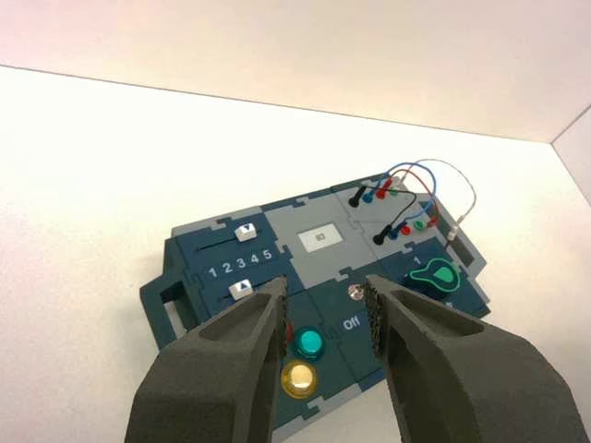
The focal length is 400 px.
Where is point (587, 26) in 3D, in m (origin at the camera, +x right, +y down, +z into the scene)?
(0.480, -0.322, 0.646)

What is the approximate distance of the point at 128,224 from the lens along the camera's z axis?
1.584 feet

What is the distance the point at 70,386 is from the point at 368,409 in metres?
0.306

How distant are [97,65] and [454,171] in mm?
613

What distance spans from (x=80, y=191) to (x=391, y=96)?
0.519m

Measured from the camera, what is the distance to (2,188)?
461mm

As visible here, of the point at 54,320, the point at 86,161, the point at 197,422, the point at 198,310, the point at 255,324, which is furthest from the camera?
the point at 86,161

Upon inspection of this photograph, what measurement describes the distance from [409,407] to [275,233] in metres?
0.335

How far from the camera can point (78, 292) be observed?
42.3 centimetres

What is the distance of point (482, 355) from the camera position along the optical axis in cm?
7.8

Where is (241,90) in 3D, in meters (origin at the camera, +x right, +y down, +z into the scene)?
(-0.087, -0.212, 0.651)

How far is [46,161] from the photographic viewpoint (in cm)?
49.8

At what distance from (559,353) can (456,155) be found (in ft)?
1.252

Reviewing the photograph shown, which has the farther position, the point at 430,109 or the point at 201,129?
the point at 430,109

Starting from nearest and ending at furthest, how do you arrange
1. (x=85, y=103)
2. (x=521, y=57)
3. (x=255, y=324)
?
(x=255, y=324), (x=85, y=103), (x=521, y=57)

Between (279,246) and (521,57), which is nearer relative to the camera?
(279,246)

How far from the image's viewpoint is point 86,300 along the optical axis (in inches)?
16.56

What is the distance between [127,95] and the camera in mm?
598

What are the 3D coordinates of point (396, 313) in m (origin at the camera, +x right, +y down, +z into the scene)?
(0.027, 0.024, 0.106)

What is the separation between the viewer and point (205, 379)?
7.2 centimetres

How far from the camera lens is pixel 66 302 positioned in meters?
0.414

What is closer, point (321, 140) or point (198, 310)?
point (198, 310)

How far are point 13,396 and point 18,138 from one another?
31.4 centimetres
